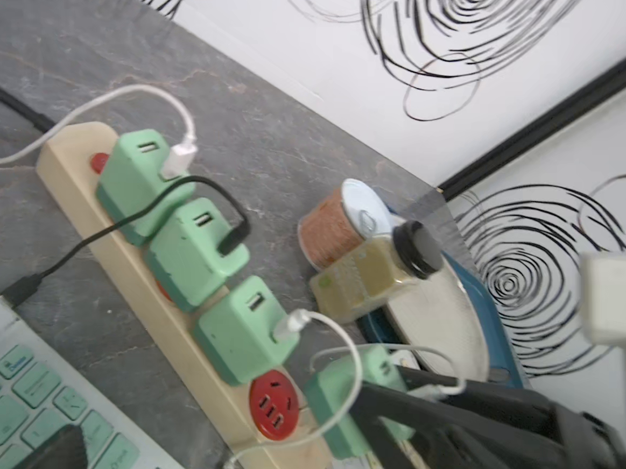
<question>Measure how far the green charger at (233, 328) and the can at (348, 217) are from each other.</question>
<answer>177 mm</answer>
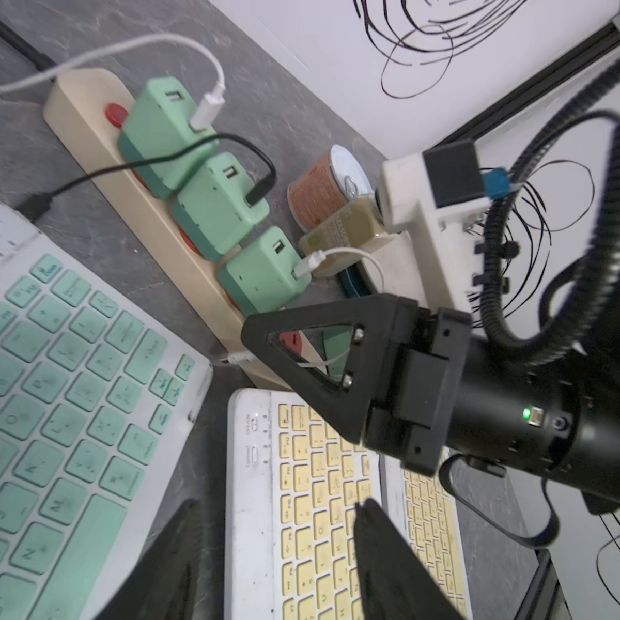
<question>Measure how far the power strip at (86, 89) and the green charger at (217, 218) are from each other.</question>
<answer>107 mm</answer>
